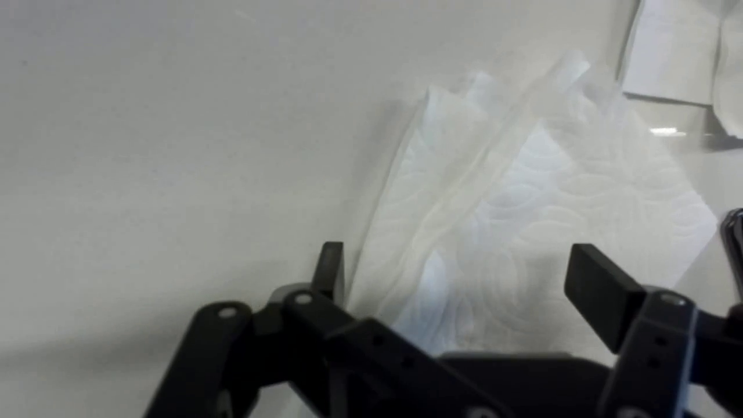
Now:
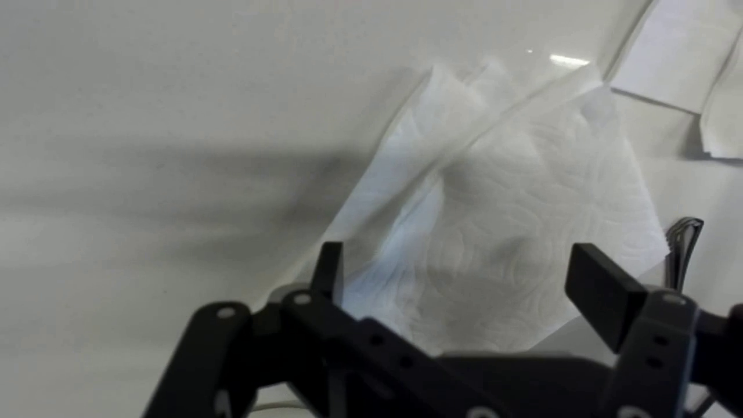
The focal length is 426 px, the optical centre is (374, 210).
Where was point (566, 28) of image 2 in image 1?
[569, 48]
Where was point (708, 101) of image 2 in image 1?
[714, 91]
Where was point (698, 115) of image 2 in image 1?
[709, 106]
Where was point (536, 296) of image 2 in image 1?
hidden
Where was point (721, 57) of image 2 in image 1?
[712, 50]
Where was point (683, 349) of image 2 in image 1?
on the gripper
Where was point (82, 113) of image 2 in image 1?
[156, 194]
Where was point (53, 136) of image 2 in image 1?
[131, 221]
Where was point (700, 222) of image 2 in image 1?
out of view
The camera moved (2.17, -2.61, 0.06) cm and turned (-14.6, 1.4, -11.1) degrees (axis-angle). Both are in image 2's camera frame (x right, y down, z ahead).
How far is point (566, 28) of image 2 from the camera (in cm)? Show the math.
Match in image 1: (569, 48)
Lens distortion: small
Without the rotation = (569, 48) rotated by (14.6, -1.4, 11.1) degrees = (623, -41)
Shift in y = -41 - 28 = -69 px
Pixels from centre = -41 - 210 = -251 px
Depth = (focal length * move down - pixels from centre * move ahead) / shift = (426 * (-2.61) - (-251) * 0.06) / (-69) = (-1111.86 - (-15.06)) / (-69) = -1096.8 / (-69) = 15.9 cm
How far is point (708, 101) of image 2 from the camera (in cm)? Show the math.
Match in image 1: (714, 91)
Lens distortion: small
Without the rotation = (714, 91) rotated by (14.6, -1.4, 11.1) degrees = (755, 42)
Shift in y = 42 - 101 = -59 px
Pixels from centre = 42 - 210 = -168 px
Depth = (focal length * move down - pixels from centre * move ahead) / shift = (426 * (-2.61) - (-168) * 0.06) / (-59) = (-1111.86 - (-10.08)) / (-59) = -1101.78 / (-59) = 18.7 cm
